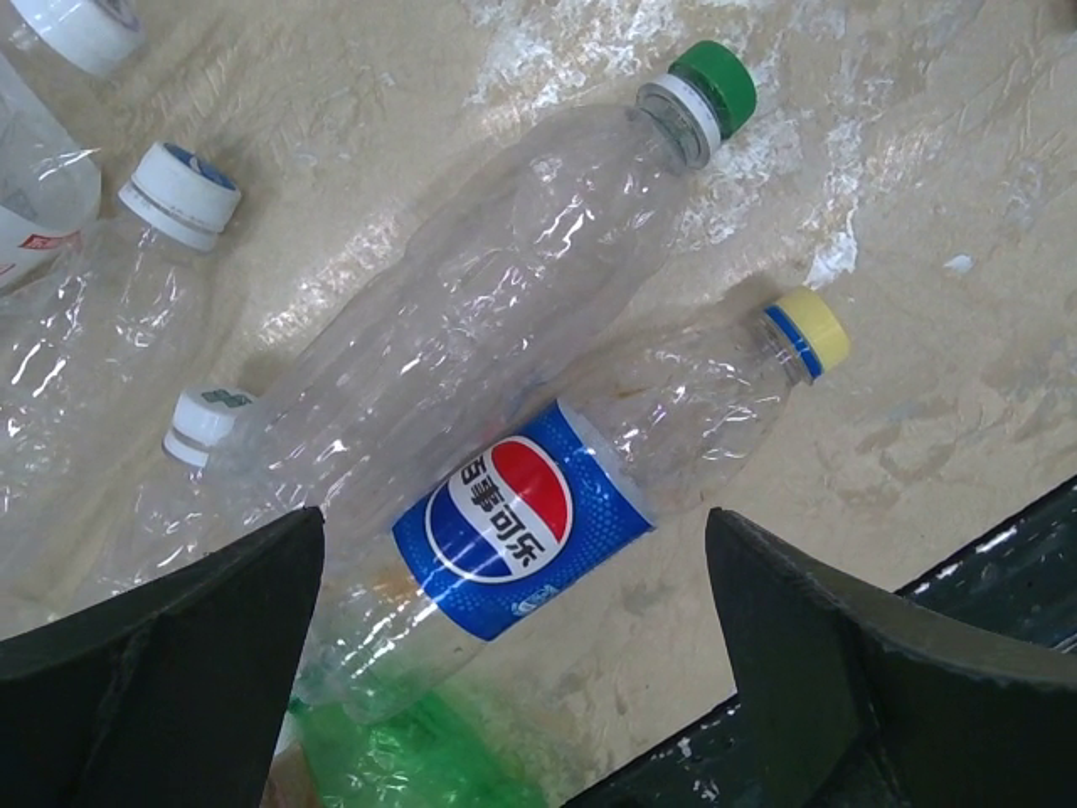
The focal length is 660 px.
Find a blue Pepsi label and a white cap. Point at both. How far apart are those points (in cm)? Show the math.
Blue Pepsi label: at (532, 514), depth ≈ 22.1 cm
White cap: at (177, 192), depth ≈ 20.8 cm
Gap in the image plane ≈ 15.4 cm
Depth gap = 22.1 − 20.8 = 1.3 cm
Distance = √(gap in the image plane² + depth gap²) = √(15.4² + 1.3²) = 15.5 cm
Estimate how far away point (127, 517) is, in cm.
22.9
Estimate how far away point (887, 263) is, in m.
0.24
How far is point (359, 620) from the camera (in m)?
0.25
